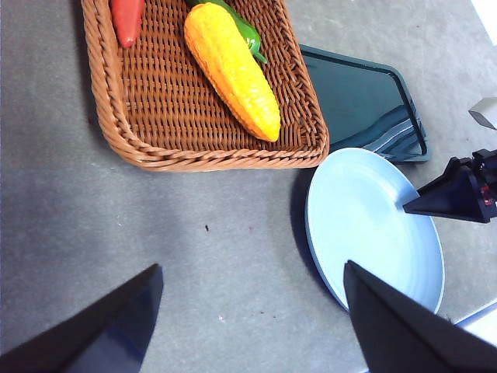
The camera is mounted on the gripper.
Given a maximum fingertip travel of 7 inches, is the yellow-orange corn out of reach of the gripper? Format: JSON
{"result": true}

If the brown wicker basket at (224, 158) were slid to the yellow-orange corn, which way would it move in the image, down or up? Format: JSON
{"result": "up"}

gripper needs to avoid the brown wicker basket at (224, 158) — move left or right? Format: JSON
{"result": "right"}

